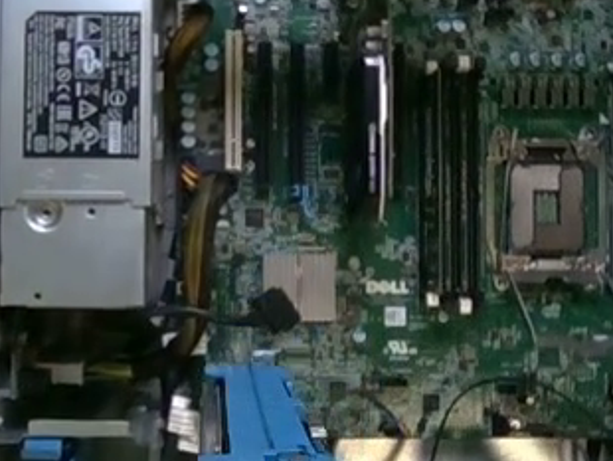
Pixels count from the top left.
> How wide does the hand have to open to take the CPU socket? Tell me briefly.
About 8 cm.
> In three-dimensional space, how far apart are the green motherboard at (507, 254) and the CPU socket at (546, 184)? Tell me briefly.
Around 5 cm, point to point.
